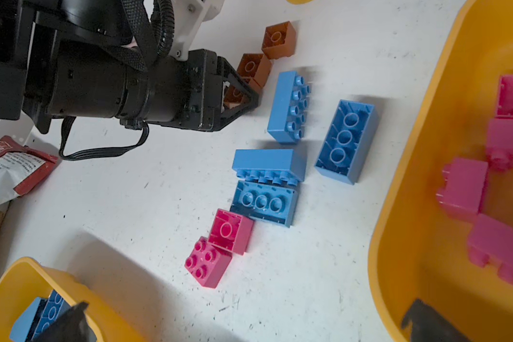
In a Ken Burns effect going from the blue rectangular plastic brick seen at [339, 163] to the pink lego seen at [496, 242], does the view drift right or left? right
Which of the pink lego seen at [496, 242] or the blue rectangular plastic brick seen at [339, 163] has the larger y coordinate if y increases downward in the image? the pink lego
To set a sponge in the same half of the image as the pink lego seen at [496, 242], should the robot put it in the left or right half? right
